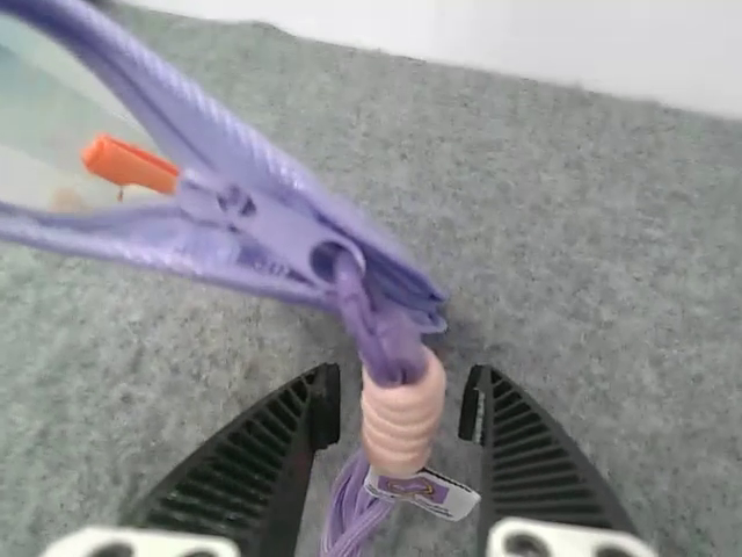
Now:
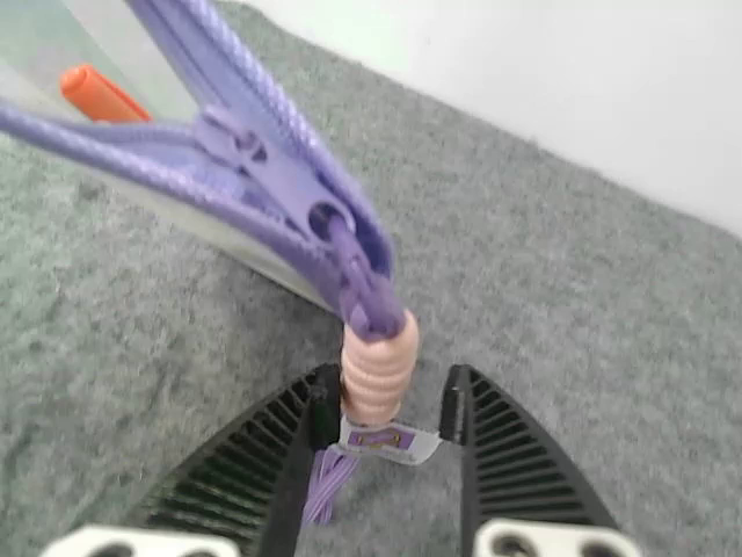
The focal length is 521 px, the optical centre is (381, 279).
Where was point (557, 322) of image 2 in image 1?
[637, 275]
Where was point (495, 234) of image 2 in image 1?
[552, 195]
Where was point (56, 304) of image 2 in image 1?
[137, 355]
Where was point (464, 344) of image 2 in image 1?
[538, 318]
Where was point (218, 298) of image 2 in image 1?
[282, 319]
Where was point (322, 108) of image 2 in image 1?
[350, 106]
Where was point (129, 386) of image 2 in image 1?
[215, 422]
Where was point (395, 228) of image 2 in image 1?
[445, 210]
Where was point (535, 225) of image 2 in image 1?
[594, 175]
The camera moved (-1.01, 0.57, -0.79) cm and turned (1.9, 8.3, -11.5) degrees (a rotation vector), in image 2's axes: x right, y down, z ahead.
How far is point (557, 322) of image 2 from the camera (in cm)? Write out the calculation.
Match in image 1: (637, 275)
Lens distortion: small
Corrected for the turn = (637, 275) rotated by (-1.9, -8.3, 11.5) degrees = (544, 333)
Shift in x = 544 - 557 = -13 px
Pixels from centre = 544 - 381 = 163 px
Depth = (focal length · move right - pixels from centre · move ahead) / shift = (521 · (-1.01) - 163 · (-0.79)) / (-13) = (-526.21 - (-128.77)) / (-13) = -397.44 / (-13) = 30.6 cm
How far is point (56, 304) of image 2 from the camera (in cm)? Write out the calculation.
Match in image 1: (137, 355)
Lens distortion: small
Corrected for the turn = (137, 355) rotated by (-1.9, -8.3, 11.5) degrees = (23, 317)
Shift in x = 23 - 56 = -33 px
Pixels from centre = 23 - 381 = -358 px
Depth = (focal length · move right - pixels from centre · move ahead) / shift = (521 · (-1.01) - (-358) · (-0.79)) / (-33) = (-526.21 - 282.82) / (-33) = -809.03 / (-33) = 24.5 cm
